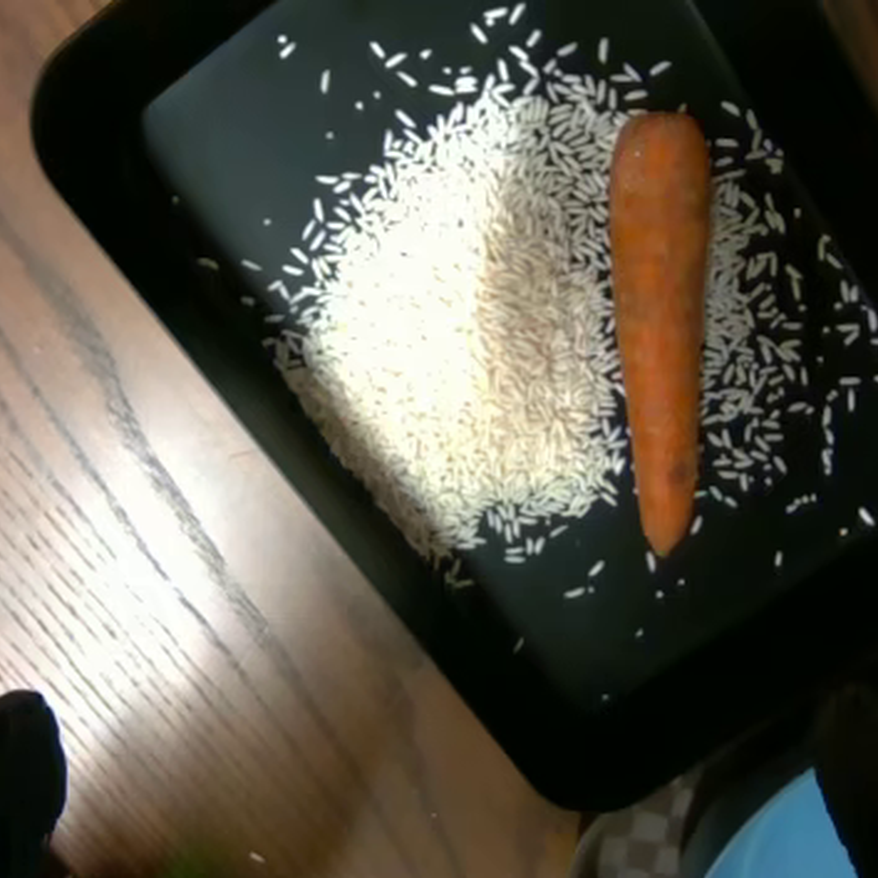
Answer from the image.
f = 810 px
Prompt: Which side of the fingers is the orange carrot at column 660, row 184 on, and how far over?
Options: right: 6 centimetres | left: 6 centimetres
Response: right: 6 centimetres

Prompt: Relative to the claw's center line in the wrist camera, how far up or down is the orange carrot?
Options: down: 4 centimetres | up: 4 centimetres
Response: up: 4 centimetres

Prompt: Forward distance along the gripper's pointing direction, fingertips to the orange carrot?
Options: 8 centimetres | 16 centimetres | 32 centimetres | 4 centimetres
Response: 16 centimetres

